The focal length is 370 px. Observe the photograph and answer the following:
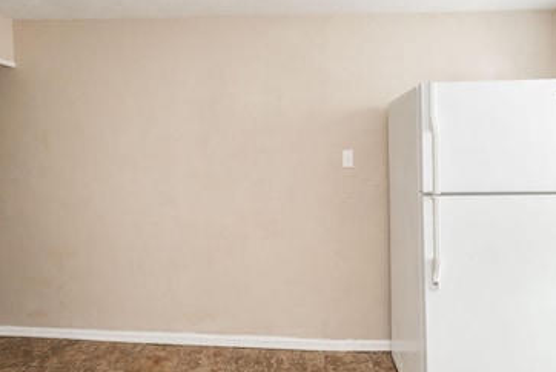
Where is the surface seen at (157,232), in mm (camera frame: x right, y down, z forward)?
(-835, 310, 2777)

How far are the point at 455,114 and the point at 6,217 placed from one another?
310cm

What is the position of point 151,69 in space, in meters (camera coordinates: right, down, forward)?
(-0.89, -0.84, 2.67)

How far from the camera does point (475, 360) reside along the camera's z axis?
1.75 meters

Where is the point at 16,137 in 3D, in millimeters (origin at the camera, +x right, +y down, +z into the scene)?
(-1878, -374, 2849)

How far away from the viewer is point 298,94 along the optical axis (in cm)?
255

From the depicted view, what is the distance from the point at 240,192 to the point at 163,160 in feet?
1.96

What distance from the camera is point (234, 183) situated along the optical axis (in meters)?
2.67

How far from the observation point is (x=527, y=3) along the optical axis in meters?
2.21

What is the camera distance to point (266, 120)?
102 inches

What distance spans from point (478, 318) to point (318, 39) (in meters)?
1.91

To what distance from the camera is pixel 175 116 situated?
105 inches

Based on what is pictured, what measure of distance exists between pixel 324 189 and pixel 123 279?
5.14ft

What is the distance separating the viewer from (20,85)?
2.81 metres

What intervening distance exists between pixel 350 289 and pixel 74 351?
191 cm

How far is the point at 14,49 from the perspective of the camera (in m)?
2.78

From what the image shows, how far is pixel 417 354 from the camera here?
6.34ft

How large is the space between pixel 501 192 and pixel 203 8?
2.10 meters
